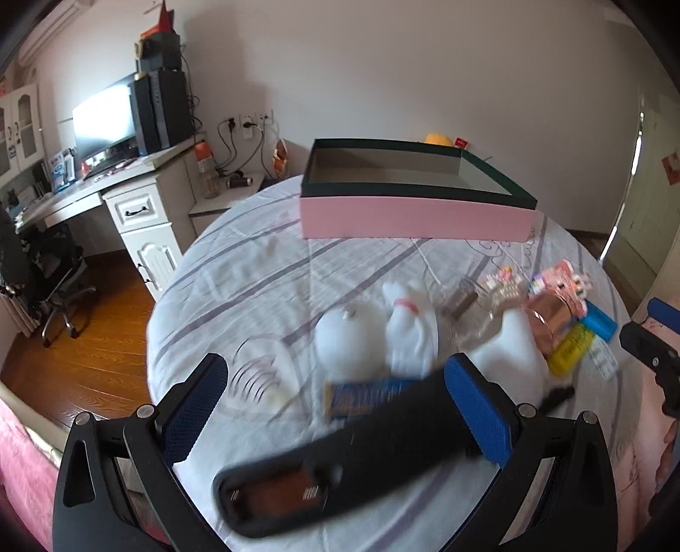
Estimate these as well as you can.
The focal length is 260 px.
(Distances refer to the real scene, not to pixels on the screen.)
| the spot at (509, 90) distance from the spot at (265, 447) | 1.843 metres |
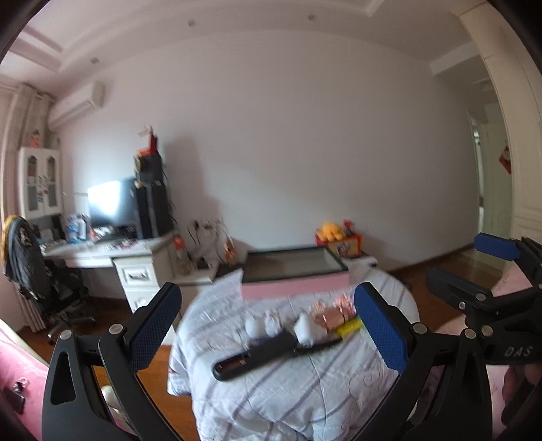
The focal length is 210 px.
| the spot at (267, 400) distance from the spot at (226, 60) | 2.112 metres |
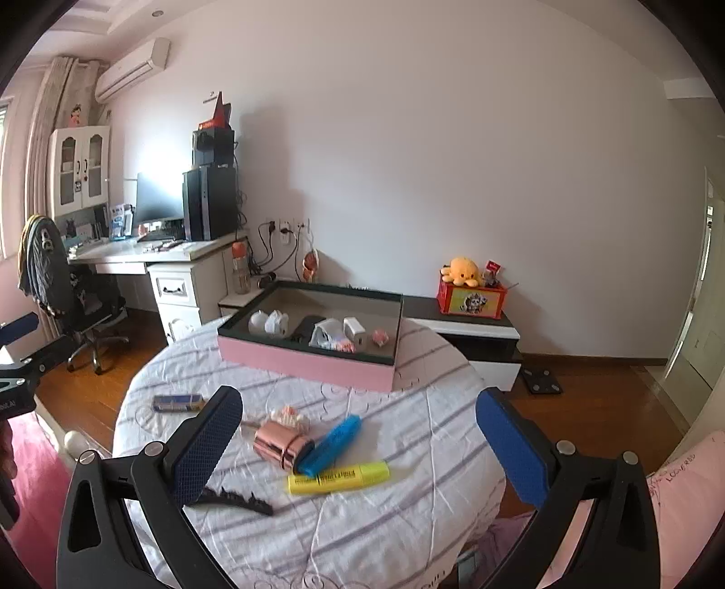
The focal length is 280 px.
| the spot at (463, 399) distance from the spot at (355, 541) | 0.251 metres |
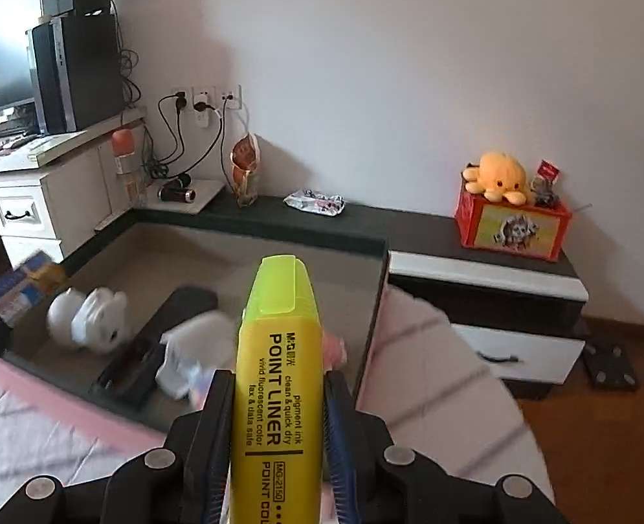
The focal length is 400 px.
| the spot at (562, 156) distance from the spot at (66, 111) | 1.567 metres |
